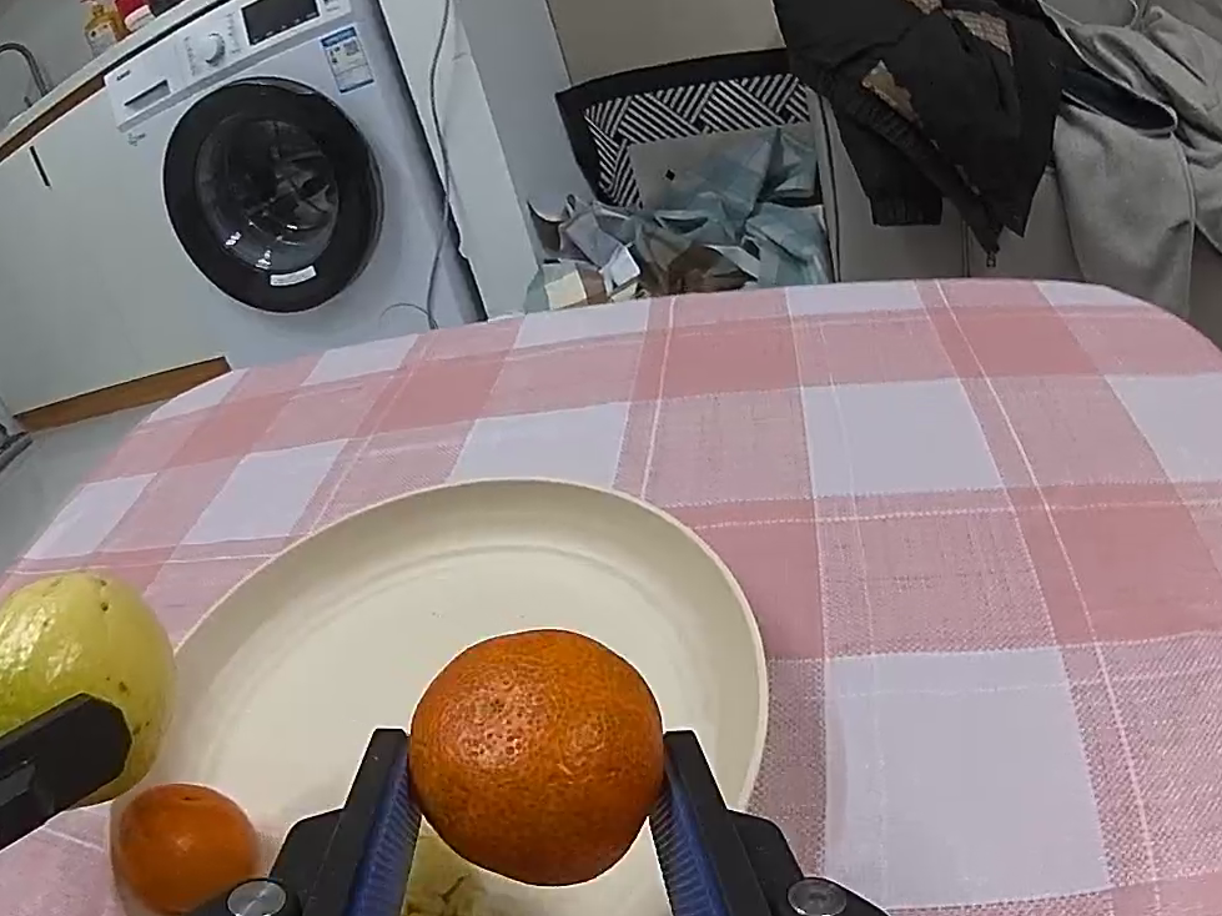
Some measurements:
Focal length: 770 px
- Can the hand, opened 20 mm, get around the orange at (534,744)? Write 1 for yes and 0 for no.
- 0
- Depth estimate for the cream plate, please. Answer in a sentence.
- From where the picture was taken, the cream plate is about 274 mm away.
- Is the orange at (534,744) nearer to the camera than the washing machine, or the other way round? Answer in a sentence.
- Out of the washing machine and the orange at (534,744), closest to the camera is the orange.
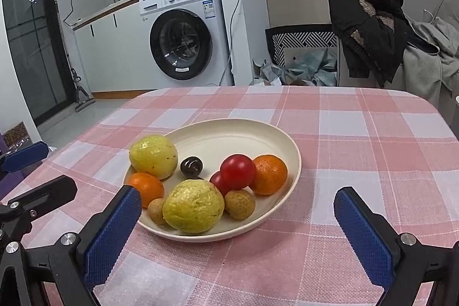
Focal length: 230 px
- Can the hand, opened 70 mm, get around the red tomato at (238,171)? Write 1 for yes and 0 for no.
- 1
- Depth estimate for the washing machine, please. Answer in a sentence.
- From where the picture was taken, the washing machine is about 1437 mm away.
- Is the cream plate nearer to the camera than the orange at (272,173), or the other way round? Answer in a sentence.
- Out of the orange at (272,173) and the cream plate, closest to the camera is the orange.
